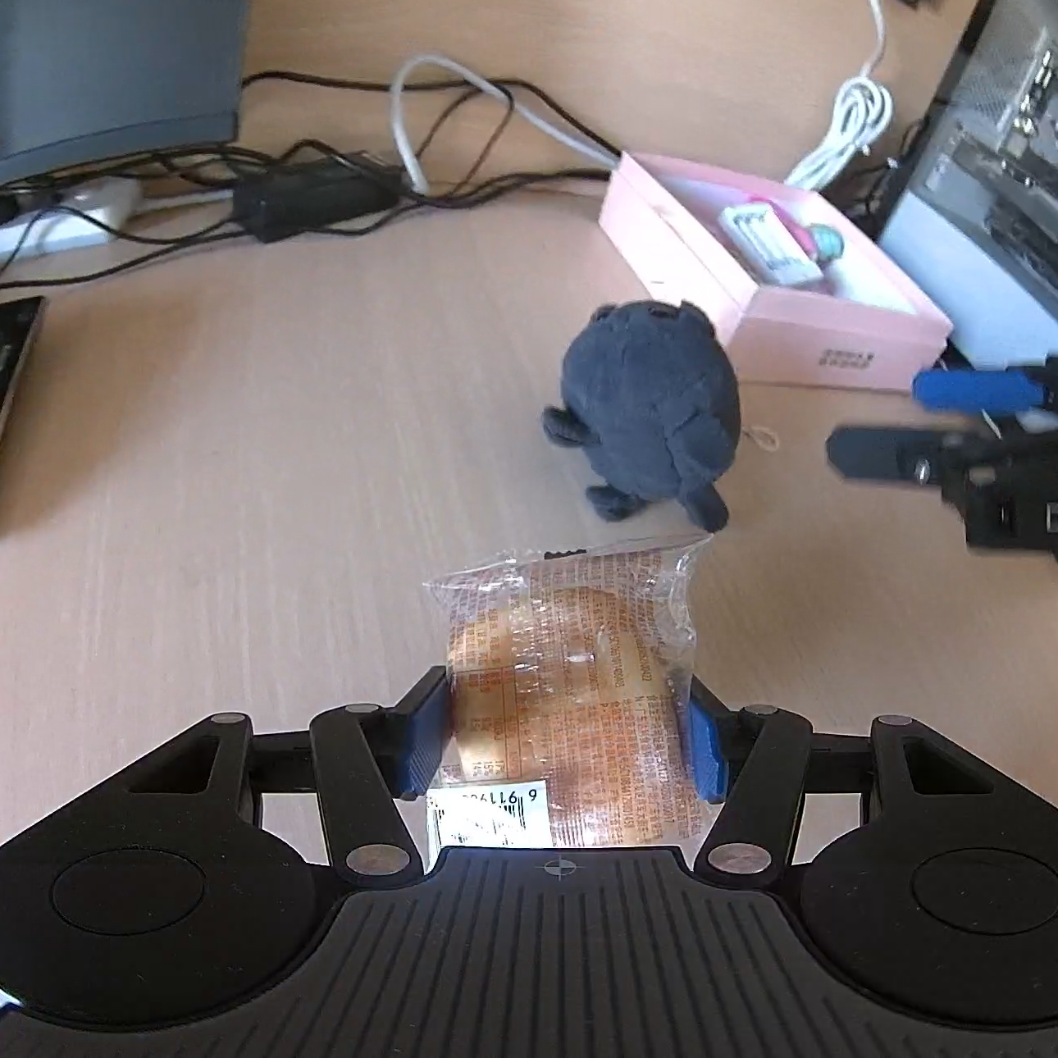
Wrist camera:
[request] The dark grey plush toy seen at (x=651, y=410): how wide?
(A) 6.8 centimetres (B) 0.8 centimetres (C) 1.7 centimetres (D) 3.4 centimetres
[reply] (A) 6.8 centimetres
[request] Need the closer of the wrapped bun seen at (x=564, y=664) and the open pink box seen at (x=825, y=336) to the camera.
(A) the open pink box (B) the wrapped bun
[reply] (B) the wrapped bun
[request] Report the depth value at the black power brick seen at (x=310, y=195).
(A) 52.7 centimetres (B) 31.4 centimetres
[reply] (B) 31.4 centimetres
